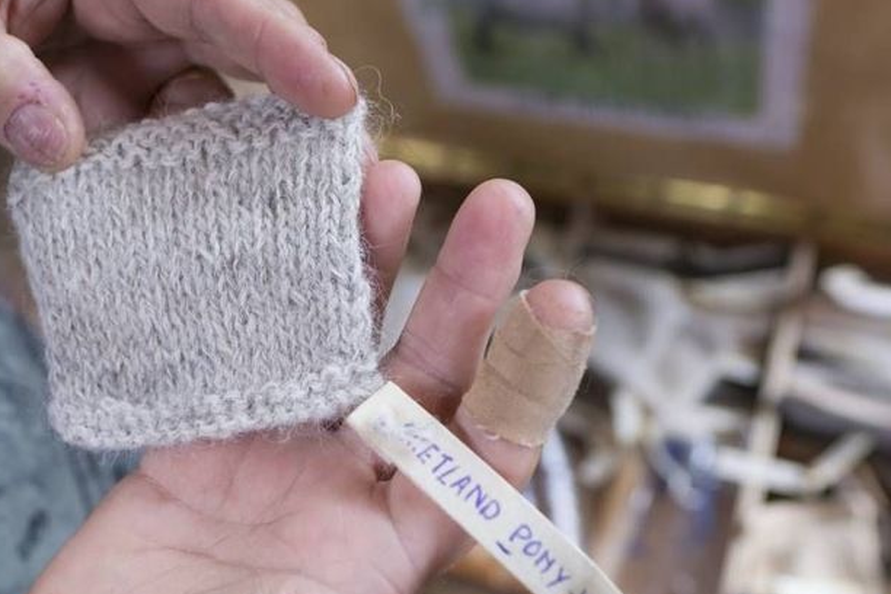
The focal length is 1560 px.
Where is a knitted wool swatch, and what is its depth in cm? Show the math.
Pixel: (203, 277)
Edges: (48, 366), (360, 185)
Size in the image = √((360 - 48)² + (366 - 185)²) = 361 px
Physical size ≈ 8.6 cm
Depth = focal length · physical size / size in the image = 1560 · 8.6 / 361 = 37.2 cm
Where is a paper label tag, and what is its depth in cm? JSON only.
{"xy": [517, 537], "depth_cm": 33.5}
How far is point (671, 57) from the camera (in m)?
0.527
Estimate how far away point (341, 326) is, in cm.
36.5
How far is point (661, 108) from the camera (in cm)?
55.4
